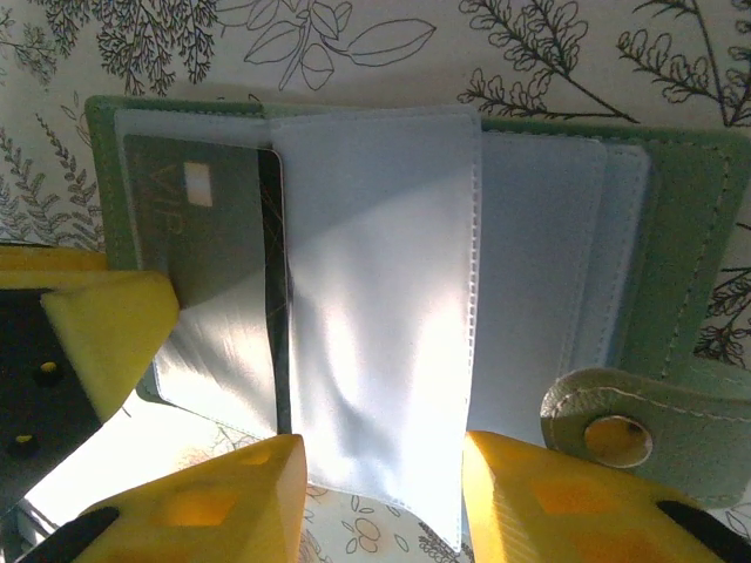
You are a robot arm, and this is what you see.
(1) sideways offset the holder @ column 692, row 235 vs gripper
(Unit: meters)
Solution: That's 0.054 meters to the right.
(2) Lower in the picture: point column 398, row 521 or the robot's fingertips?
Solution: Point column 398, row 521 is lower in the picture.
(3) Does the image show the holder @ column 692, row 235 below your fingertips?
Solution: No.
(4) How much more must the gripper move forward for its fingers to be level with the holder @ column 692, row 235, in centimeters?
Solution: About 0.6 centimeters, forward only.
